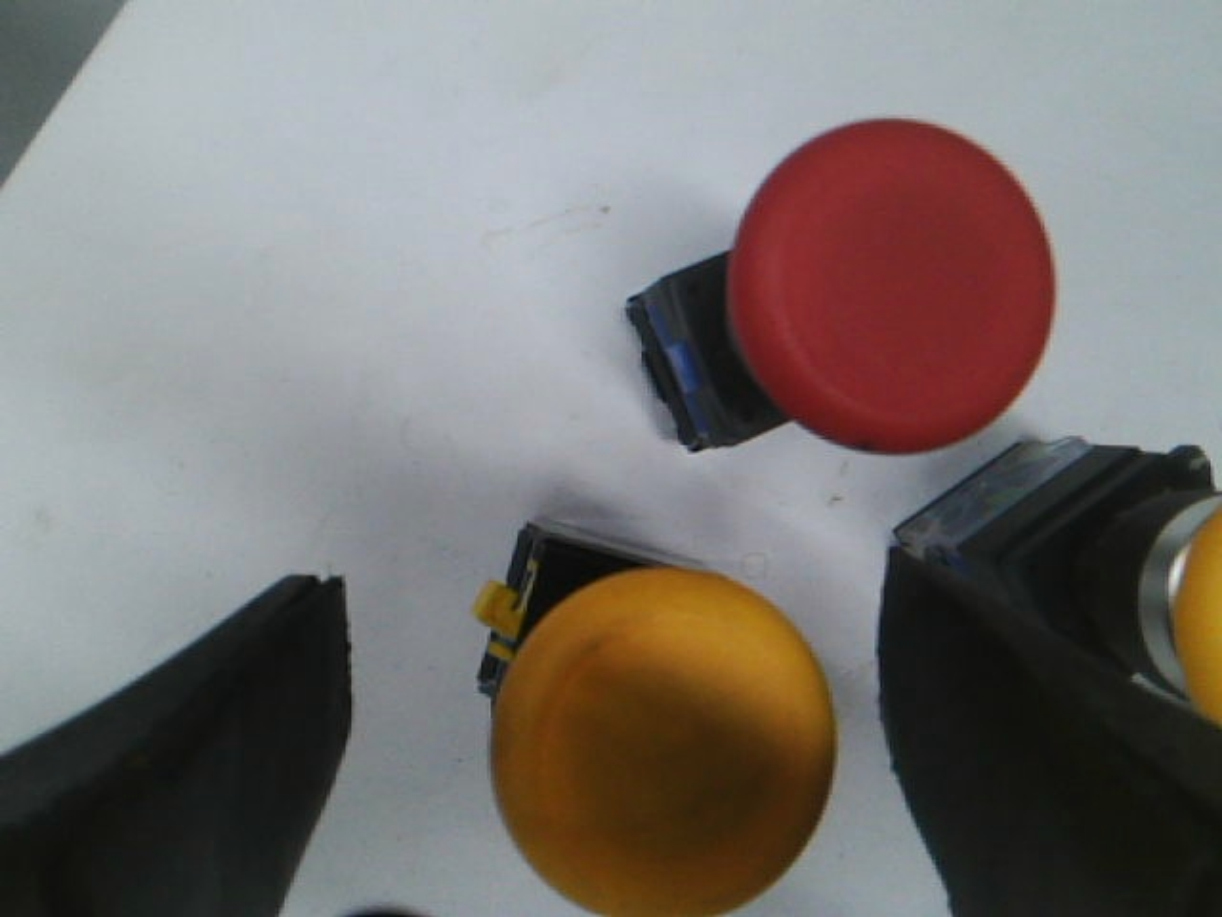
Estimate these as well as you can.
Which side of the image would the yellow button at (663, 726) move toward on its way to the red button at (892, 258), the left or the right?
(A) right (B) left
A
Estimate the width of the red button at (892, 258): is it above 0.02 m?
(A) Yes (B) No
A
If the yellow button at (663, 726) were slid to the red button at (892, 258), which way would it move in the image, down or up?
(A) up (B) down
A
